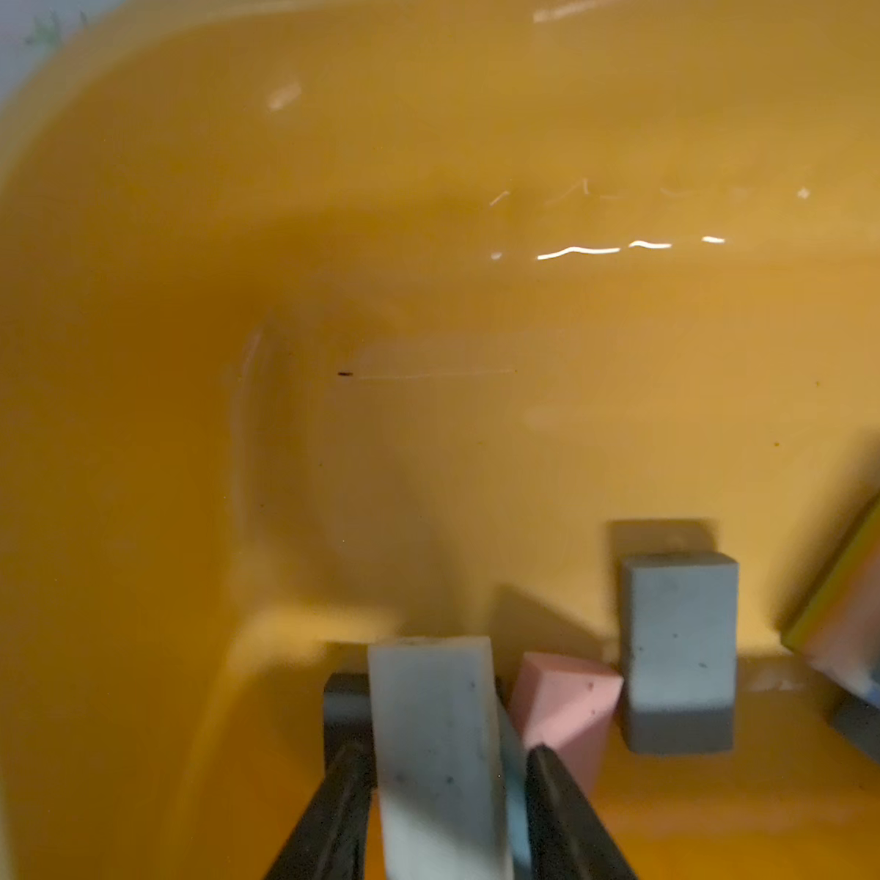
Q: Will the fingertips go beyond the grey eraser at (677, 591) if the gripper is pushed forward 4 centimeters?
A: yes
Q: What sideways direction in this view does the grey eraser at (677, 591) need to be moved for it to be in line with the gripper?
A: left
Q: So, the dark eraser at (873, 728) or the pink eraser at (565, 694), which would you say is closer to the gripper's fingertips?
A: pink eraser
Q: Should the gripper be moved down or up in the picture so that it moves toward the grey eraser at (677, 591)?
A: up
